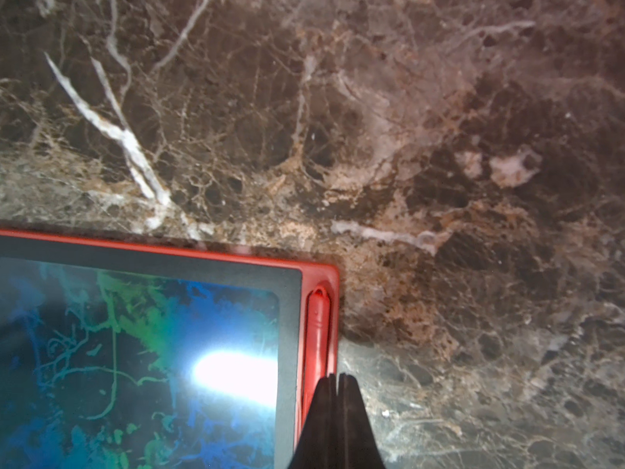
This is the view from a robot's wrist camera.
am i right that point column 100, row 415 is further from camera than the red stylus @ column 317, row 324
yep
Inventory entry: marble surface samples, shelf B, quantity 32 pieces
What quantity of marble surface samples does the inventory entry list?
The entry lists 32 pieces.
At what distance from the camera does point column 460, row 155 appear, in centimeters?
About 9.4 cm from the camera.
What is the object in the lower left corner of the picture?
A drawing tablet
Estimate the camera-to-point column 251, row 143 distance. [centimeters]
Estimated at 11.1 cm.
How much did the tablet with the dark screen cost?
The photo can't tell me what the tablet cost.
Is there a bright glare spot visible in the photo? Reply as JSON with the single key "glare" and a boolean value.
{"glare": true}
